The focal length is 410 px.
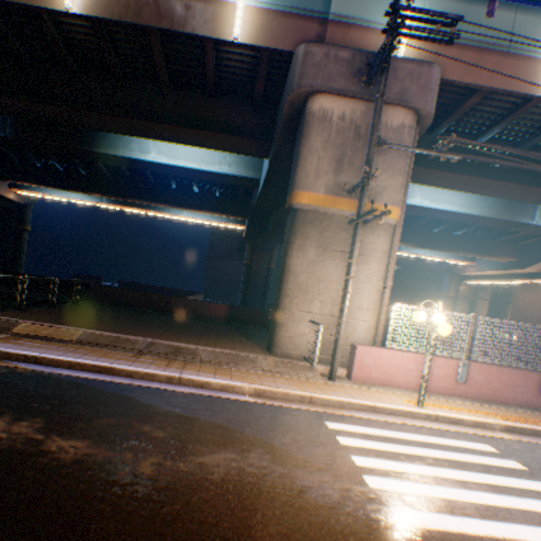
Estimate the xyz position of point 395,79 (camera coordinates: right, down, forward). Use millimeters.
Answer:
(3495, -5372, 12732)

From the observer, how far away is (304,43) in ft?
41.4

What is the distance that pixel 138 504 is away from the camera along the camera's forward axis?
361 cm

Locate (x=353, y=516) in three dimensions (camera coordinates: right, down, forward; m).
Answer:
(0.88, 2.64, 4.18)

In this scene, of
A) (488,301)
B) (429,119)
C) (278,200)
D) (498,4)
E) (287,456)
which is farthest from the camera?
(488,301)

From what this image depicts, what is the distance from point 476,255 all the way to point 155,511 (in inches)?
1459

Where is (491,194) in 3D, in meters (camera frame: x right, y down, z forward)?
(9.62, -3.21, 19.30)

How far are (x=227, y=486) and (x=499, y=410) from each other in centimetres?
879

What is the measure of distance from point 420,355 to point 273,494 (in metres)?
7.81

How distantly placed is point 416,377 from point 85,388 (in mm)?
8342

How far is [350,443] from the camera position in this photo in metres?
6.51

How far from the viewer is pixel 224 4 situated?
43.0ft

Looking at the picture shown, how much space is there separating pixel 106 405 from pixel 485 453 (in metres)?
6.65

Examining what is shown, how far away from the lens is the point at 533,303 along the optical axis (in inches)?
1629

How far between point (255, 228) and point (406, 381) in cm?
2343

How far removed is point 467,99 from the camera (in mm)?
14776

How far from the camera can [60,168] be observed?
31261 millimetres

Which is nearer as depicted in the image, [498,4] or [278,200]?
[498,4]

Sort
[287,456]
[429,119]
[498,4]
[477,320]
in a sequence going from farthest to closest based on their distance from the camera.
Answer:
1. [498,4]
2. [429,119]
3. [477,320]
4. [287,456]

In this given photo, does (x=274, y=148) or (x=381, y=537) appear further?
(x=274, y=148)

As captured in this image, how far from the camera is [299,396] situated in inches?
336

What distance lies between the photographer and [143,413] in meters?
6.20

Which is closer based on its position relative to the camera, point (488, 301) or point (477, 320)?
point (477, 320)
